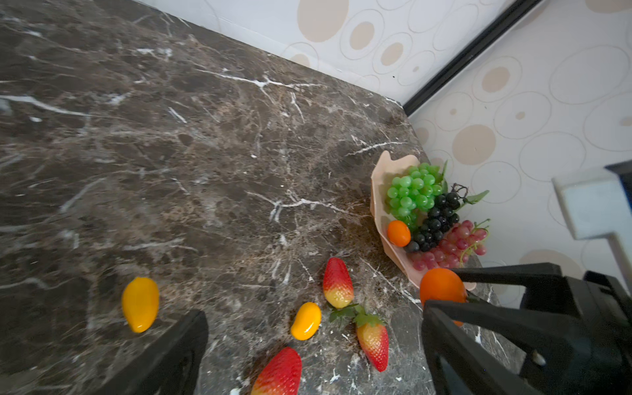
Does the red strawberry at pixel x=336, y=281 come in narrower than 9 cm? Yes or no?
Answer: Yes.
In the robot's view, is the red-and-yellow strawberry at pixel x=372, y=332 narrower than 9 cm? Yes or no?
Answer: Yes.
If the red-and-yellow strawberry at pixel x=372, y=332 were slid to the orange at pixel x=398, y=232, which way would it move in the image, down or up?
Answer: Up.
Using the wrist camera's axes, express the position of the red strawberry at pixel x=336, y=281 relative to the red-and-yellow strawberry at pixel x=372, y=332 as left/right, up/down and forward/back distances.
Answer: 4.3 cm left; 5.7 cm up; 0.2 cm forward.
